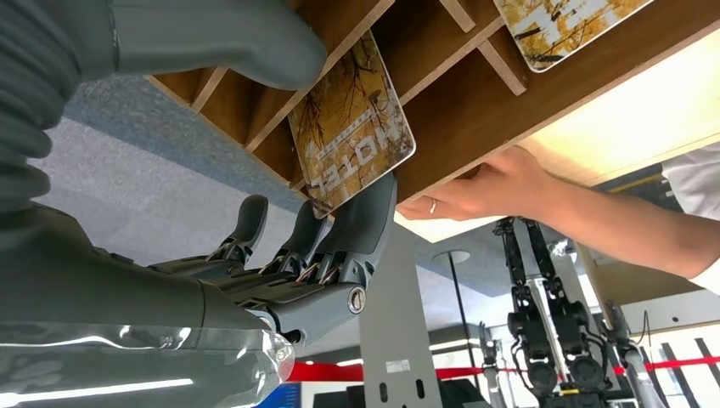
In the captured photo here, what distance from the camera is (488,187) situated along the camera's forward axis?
1.180ft

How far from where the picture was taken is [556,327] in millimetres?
1684

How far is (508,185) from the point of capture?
364mm

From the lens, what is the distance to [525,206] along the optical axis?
37.9 cm
